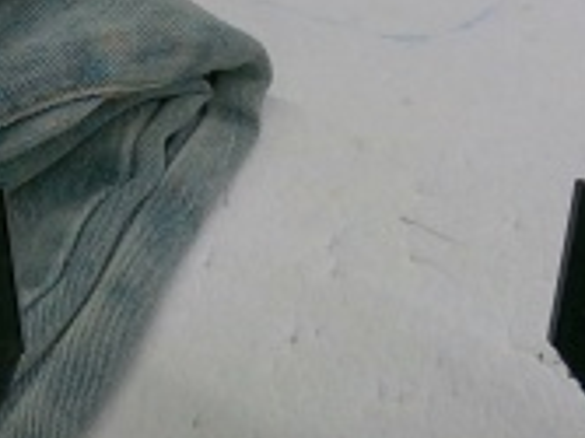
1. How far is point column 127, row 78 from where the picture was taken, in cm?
Approx. 15.5 centimetres
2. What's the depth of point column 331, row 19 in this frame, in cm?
Approx. 23.6 centimetres
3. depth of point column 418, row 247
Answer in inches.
Approx. 7.1 inches
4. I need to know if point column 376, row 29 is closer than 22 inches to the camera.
Yes
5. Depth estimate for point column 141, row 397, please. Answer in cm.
Approx. 15.1 centimetres
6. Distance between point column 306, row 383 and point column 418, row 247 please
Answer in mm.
Approx. 45 millimetres
